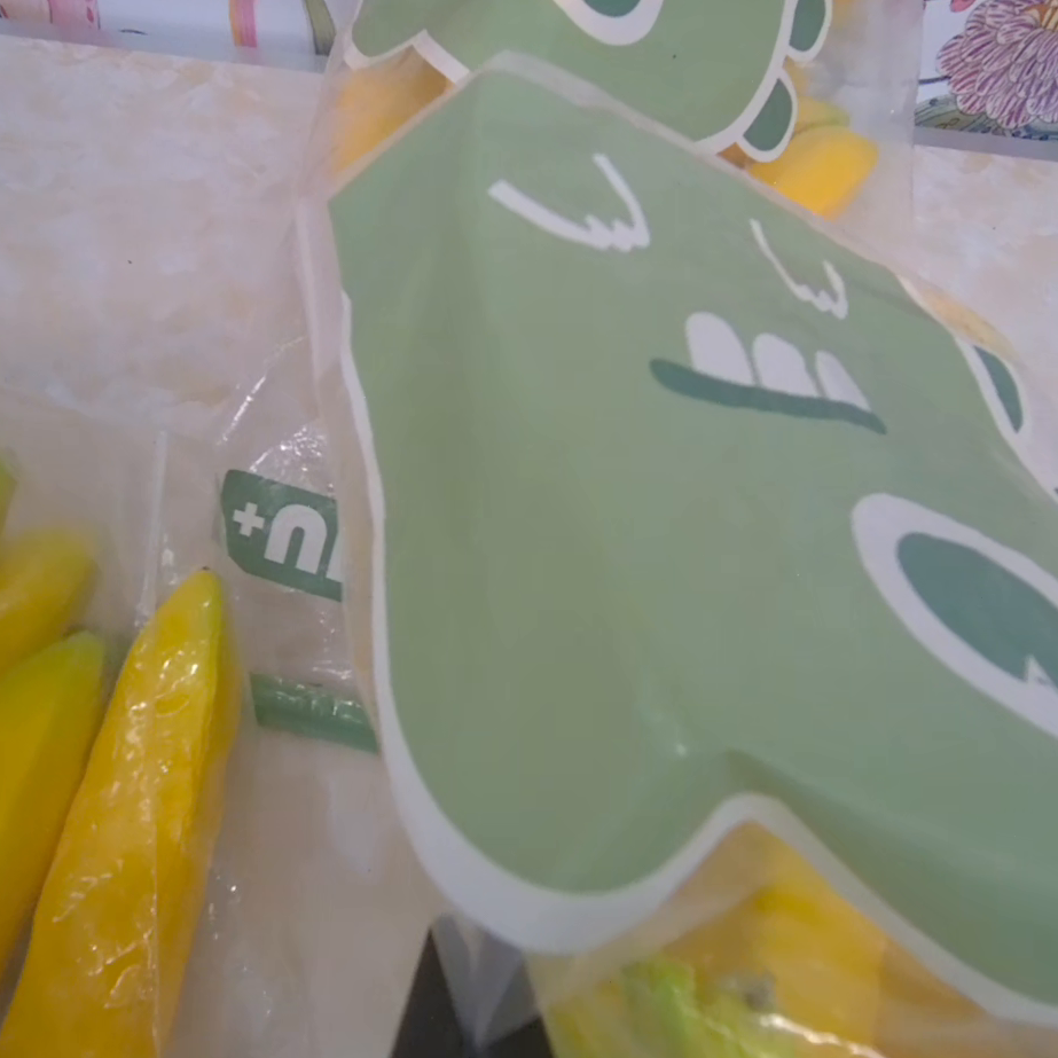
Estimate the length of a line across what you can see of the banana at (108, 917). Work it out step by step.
True span ≈ 3.2 cm
Opposite edges: (42, 894), (189, 946)
Span in pixels = √((189 − 42)² + (946 − 894)²) = 156 px
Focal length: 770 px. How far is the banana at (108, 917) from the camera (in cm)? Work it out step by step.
Depth = focal length × true span / span in pixels = 770 × 3.2 / 156 = 15.8 cm
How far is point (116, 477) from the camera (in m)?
0.247
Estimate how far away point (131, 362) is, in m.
0.266
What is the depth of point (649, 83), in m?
0.227
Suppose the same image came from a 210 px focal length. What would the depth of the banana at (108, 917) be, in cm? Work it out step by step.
Depth = focal length × true span / span in pixels = 210 × 3.2 / 156 = 4.3 cm
